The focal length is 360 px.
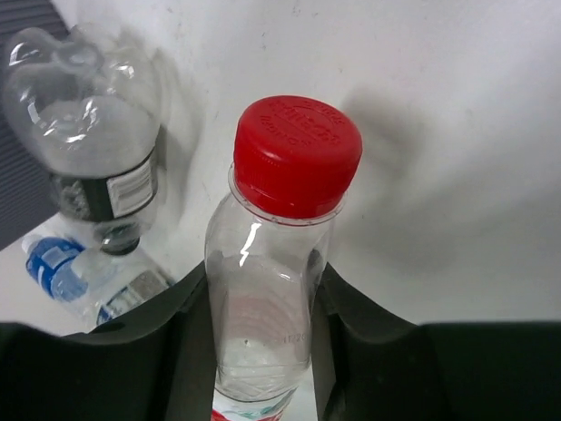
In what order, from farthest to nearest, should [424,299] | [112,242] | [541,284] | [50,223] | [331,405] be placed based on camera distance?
[50,223]
[112,242]
[424,299]
[541,284]
[331,405]

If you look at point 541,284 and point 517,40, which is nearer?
point 517,40

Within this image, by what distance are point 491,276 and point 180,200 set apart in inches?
6.97

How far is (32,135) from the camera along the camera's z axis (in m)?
0.149

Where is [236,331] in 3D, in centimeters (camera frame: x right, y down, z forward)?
(-1.4, 3.9, 11.5)

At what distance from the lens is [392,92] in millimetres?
110

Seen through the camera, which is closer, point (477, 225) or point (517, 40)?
point (517, 40)

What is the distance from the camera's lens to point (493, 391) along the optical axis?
30mm

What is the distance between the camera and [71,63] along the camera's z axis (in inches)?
5.54

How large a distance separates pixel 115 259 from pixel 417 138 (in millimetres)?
298

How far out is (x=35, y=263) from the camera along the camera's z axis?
1.456 feet

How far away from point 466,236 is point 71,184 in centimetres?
17.0

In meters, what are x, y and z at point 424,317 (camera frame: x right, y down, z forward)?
(0.063, 0.047, 0.156)

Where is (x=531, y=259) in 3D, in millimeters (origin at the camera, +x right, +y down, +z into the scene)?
(80, 15, 113)

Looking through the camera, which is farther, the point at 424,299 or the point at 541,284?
the point at 424,299

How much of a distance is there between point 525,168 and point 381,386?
83mm

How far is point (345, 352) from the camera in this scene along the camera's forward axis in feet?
0.185

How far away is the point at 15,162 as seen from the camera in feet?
0.676

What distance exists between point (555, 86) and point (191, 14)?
0.124 m

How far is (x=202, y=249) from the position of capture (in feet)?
0.825

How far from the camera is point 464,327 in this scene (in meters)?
0.034

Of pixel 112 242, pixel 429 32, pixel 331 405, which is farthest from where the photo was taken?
pixel 112 242

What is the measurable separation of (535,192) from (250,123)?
83 millimetres
